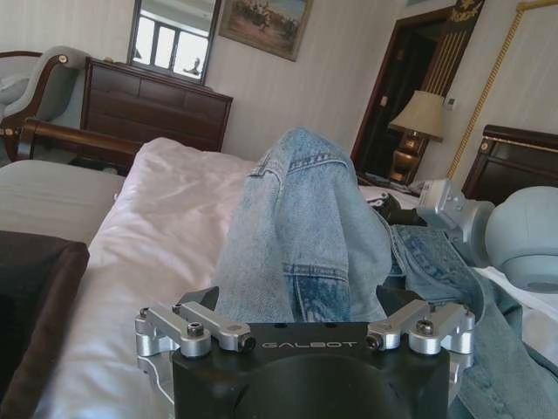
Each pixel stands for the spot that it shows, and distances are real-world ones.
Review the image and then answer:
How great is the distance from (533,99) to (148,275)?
2.52 m

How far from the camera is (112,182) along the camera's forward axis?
139.3cm

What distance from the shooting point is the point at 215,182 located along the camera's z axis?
1193mm

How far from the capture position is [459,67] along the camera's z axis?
105.27 inches

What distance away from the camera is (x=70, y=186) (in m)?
1.24

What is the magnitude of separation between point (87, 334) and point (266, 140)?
343.9cm

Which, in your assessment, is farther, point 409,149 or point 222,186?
point 409,149

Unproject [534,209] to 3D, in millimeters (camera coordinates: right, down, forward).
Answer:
(239, -7, 323)

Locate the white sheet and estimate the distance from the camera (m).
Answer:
(166, 210), 0.807 m

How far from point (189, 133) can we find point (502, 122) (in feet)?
7.90

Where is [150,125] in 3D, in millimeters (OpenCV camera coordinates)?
(-1113, -772, 2921)

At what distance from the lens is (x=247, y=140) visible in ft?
11.89

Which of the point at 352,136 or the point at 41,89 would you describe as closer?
the point at 41,89

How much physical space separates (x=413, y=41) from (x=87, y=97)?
3143mm

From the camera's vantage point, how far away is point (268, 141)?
3698 mm

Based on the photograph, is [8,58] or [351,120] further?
[351,120]

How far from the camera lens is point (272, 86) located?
3509 millimetres

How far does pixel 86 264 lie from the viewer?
48.4 cm
